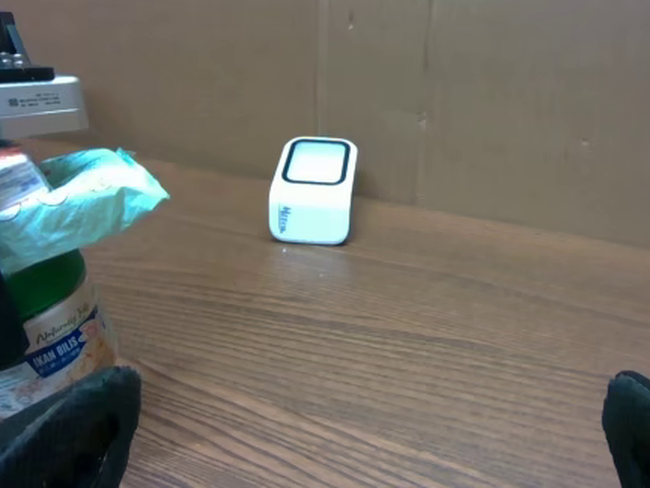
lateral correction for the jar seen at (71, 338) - Left.
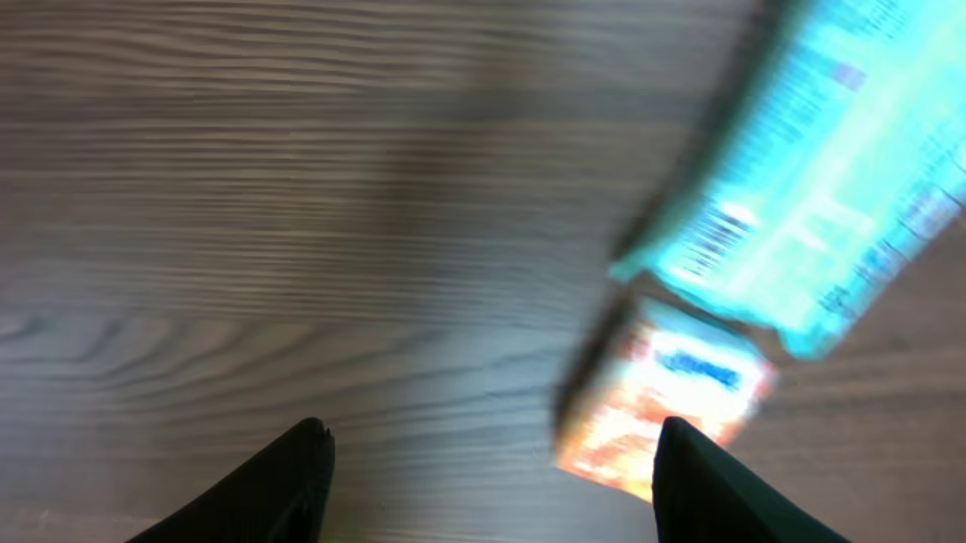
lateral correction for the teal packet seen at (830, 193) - Right.
